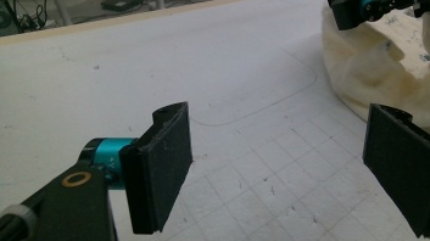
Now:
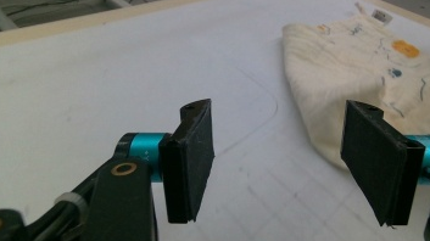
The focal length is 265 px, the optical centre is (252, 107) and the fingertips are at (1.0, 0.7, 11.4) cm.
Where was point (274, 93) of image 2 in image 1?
[314, 67]
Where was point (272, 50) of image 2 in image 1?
[313, 36]
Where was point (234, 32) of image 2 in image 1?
[279, 23]
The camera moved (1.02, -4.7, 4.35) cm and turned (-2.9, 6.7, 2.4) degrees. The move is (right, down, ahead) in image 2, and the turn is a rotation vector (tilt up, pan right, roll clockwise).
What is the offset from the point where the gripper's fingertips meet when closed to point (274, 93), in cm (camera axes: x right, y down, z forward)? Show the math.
In image 1: (314, 67)
Lens distortion: small
Without the rotation = (314, 67) rotated by (2.9, -6.7, -2.4) degrees = (280, 52)
Shift in y = 52 - 93 = -41 px
Pixels from centre = 52 - 107 = -55 px
Depth = (focal length * move down - pixels from centre * move ahead) / shift = (265 * (-4.7) - (-55) * 4.35) / (-41) = (-1245.5 - (-239.25)) / (-41) = -1006.25 / (-41) = 24.5 cm
Right of the camera = (x - centre x) * depth / focal length = (274 - 252) * 24.5 / 265 = 2.0 cm
Down from the camera = (y - centre y) * depth / focal length = (93 - 107) * 24.5 / 265 = -1.3 cm
Offset = (right, down, depth) - fingertips = (2.0, -1.3, 24.5) - (1.0, 0.7, 11.4) = (1.0, -2.0, 13.1) cm
Would closing now pinch that exact spot? no
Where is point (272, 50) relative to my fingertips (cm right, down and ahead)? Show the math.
In image 1: (313, 36)
Lens distortion: small
Without the rotation = (313, 36) rotated by (2.9, -6.7, -2.4) degrees = (278, 21)
Shift in y = 21 - 50 = -29 px
Pixels from centre = 21 - 107 = -86 px
Depth = (focal length * move down - pixels from centre * move ahead) / shift = (265 * (-4.7) - (-86) * 4.35) / (-29) = (-1245.5 - (-374.1)) / (-29) = -871.4 / (-29) = 30.0 cm
Right of the camera = (x - centre x) * depth / focal length = (272 - 252) * 30.0 / 265 = 2.3 cm
Down from the camera = (y - centre y) * depth / focal length = (50 - 107) * 30.0 / 265 = -6.5 cm
Offset = (right, down, depth) - fingertips = (2.3, -6.5, 30.0) - (1.0, 0.7, 11.4) = (1.3, -7.2, 18.6) cm
Would closing now pinch that exact spot? no
